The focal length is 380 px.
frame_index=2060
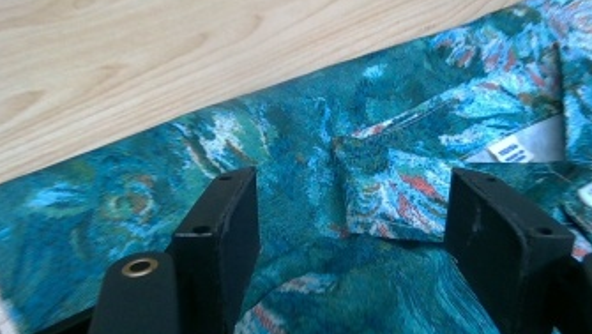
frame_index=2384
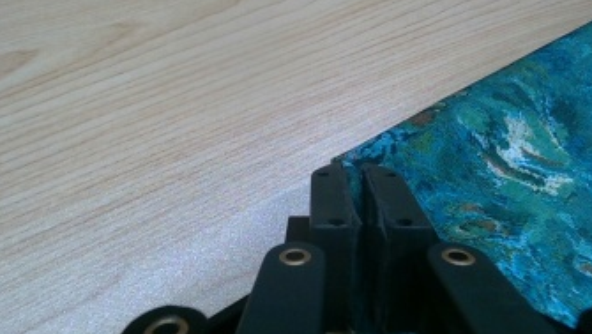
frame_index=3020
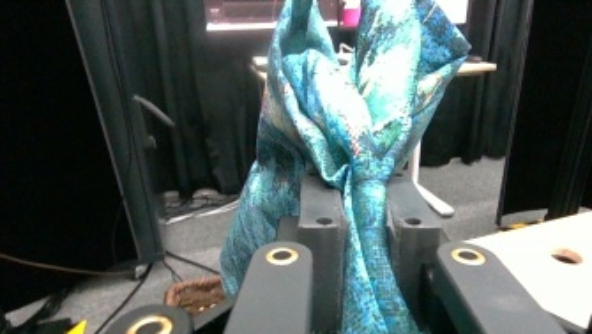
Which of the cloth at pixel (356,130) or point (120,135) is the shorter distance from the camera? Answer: cloth at pixel (356,130)
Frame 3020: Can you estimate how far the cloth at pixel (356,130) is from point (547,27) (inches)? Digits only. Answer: 55.9
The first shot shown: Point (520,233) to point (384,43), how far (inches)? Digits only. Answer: 6.7
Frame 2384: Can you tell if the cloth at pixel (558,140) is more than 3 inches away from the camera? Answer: Yes
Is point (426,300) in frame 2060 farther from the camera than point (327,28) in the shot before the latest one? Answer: No
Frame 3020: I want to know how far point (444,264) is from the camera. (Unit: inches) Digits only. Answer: 2.8
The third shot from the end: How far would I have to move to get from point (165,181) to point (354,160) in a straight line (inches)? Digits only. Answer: 3.0
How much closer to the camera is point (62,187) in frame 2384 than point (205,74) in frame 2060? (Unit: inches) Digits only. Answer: 3.2
